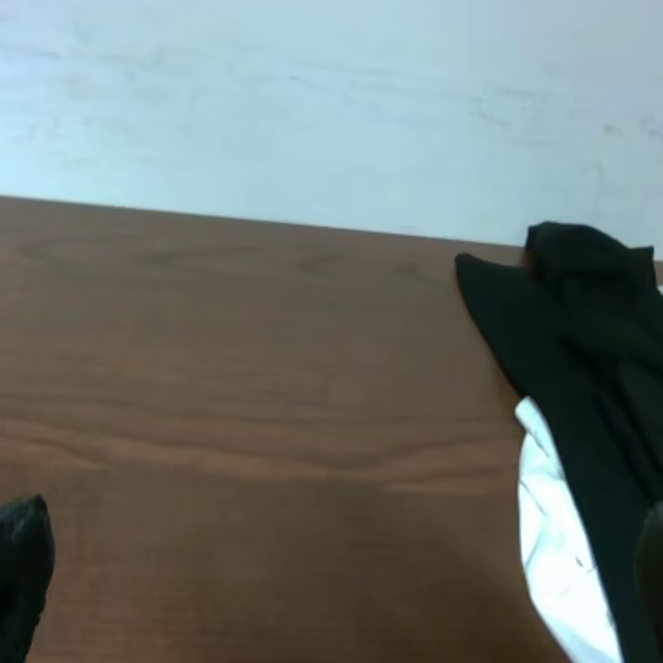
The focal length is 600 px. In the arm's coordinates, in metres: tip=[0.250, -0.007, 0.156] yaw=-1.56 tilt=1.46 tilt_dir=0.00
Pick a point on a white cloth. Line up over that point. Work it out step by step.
White cloth: pixel (557, 525)
Where the gripper would land: below the picture
Offset right in the picture ≈ 0.120 m
Offset up in the picture ≈ 0.151 m
Picture right, in the arm's axes = (cos(yaw), sin(yaw)) = (cos(-1.56), sin(-1.56)) = (0.011, -1.000)
Picture up, in the arm's axes = (-sin(yaw), cos(yaw)) = (1.000, 0.011)
Move = offset right × picture right + offset up × picture up = 0.120 × (0.011, -1.000) + 0.151 × (1.000, 0.011) = (0.152, -0.118) m
Target = tip + move = (0.250, -0.007) + (0.152, -0.118) = (0.402, -0.125) m
Distance to move = √(0.152² + (-0.118)²) = 0.192 m
Lined up before moving (within 0.02 m)? 0.192 ≥ 0.02, so no
